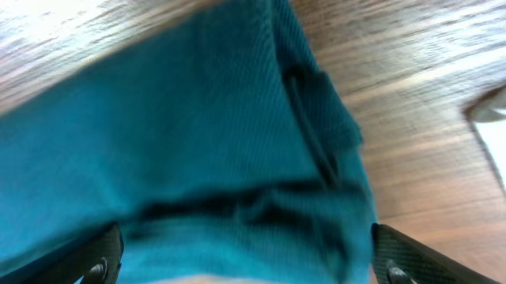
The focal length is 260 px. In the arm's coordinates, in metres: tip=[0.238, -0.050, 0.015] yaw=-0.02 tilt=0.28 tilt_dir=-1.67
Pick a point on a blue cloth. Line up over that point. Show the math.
Blue cloth: at (190, 143)
Where the gripper would land: (251, 198)
Gap right in the image ≈ -0.024 m
Gap up in the image ≈ 0.026 m
Image right, in the arm's axes = (cos(yaw), sin(yaw)) = (cos(-0.02), sin(-0.02)) = (1.000, -0.020)
Image up, in the arm's axes = (-sin(yaw), cos(yaw)) = (0.020, 1.000)
Move = gap right × image right + gap up × image up = -0.024 × (1.000, -0.020) + 0.026 × (0.020, 1.000) = (-0.023, 0.026) m
Goal = tip + move = (0.238, -0.050) + (-0.023, 0.026) = (0.215, -0.024) m
Length of the move = √((-0.023)² + 0.026²) = 0.035 m
Lined up already (within 0.02 m)? 0.035 ≥ 0.02, so no
